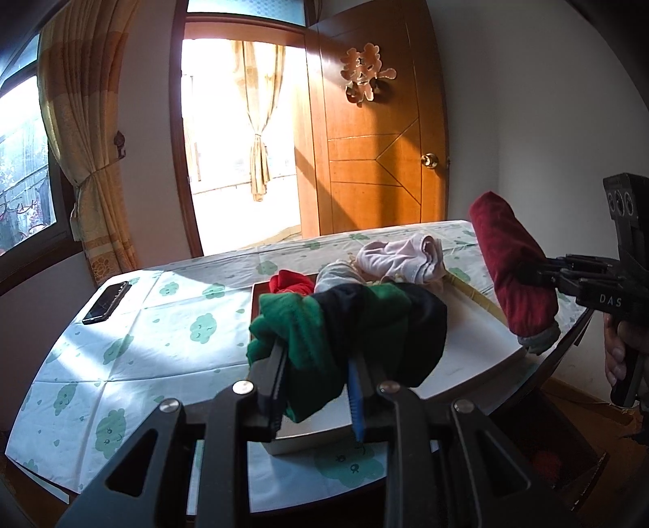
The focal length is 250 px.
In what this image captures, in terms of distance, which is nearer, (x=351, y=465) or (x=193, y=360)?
(x=351, y=465)

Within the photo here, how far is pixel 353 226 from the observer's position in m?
1.265

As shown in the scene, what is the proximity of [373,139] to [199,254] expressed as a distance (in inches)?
37.73

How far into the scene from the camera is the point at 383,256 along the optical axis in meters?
0.322

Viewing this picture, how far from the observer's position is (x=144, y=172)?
2.480 feet

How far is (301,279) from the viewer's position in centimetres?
32.7

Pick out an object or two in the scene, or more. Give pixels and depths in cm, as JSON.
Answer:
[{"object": "desk", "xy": [170, 308], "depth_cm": 35.1}, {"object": "phone", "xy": [106, 303], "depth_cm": 36.8}, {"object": "white tray", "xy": [466, 365], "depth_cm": 21.2}]

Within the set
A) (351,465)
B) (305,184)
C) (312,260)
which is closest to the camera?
(351,465)

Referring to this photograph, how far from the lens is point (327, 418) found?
7.19 inches

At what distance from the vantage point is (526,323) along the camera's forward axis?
0.149 metres

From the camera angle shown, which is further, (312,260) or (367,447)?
(312,260)

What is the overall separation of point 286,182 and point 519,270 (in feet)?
8.802

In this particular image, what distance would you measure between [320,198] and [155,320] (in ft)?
3.893

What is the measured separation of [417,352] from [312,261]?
0.377m

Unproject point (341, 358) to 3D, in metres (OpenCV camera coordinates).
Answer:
(0.010, 0.034, 0.101)

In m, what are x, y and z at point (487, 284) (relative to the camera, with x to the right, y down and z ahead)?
(0.293, 0.011, 0.351)

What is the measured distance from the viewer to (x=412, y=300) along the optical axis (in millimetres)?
126

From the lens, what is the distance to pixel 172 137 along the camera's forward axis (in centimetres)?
78.6
